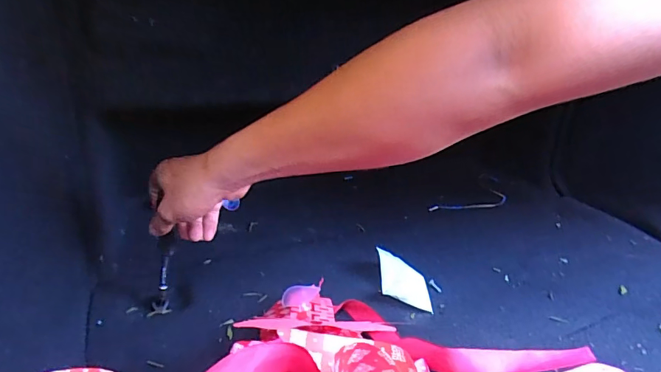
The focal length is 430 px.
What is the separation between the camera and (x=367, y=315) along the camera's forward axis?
514mm

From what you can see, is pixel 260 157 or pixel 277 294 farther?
pixel 277 294

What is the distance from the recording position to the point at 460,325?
501 mm

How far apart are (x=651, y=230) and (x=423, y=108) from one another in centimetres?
71.7

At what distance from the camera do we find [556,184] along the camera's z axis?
38.01 inches

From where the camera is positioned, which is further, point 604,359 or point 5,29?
point 5,29

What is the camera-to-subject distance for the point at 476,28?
27.8 centimetres

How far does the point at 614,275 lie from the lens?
24.42 inches

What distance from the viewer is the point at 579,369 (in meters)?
0.396

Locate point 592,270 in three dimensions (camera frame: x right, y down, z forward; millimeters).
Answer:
(392, 127, 651)

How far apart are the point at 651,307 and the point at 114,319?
0.633m

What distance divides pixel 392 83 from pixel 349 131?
2.01 inches

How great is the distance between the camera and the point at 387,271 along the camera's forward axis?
593 mm

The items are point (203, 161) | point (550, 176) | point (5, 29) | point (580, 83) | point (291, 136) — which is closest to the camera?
point (580, 83)

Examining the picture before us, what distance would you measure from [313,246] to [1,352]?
435 millimetres

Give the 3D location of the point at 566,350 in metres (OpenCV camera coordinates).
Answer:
(0.232, 0.162, 0.426)

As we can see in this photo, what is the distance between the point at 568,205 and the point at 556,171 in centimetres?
10.0

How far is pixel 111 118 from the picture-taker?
57.7 cm

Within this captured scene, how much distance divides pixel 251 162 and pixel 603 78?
0.875 feet

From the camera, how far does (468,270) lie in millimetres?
650

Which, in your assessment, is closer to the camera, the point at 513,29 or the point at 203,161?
the point at 513,29

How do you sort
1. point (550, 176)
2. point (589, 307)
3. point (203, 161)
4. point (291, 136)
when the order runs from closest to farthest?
point (291, 136) → point (203, 161) → point (589, 307) → point (550, 176)

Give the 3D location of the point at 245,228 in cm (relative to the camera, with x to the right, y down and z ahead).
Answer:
(-14.1, 7.0, 71.6)
